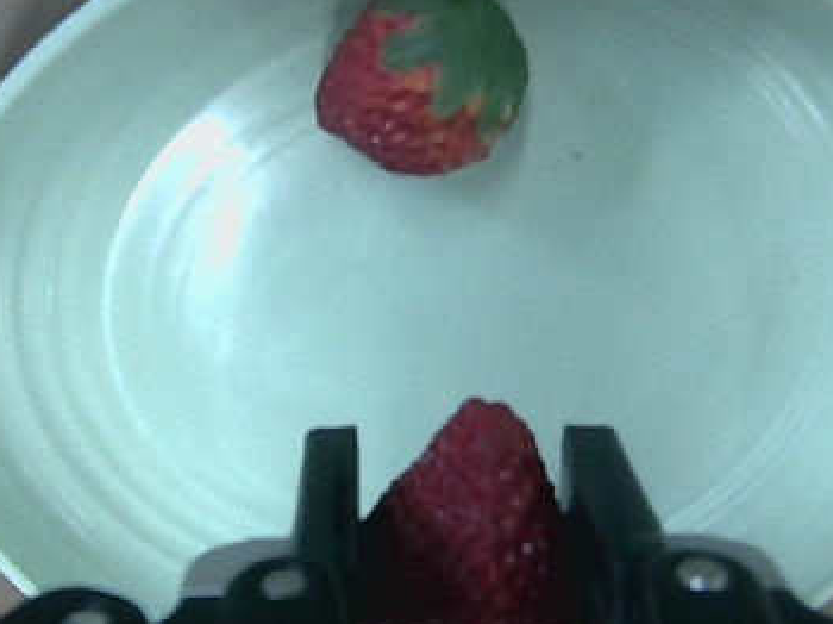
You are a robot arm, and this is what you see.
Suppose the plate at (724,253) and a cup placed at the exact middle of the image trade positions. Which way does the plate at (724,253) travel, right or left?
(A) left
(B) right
A
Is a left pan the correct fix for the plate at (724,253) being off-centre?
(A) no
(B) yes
A
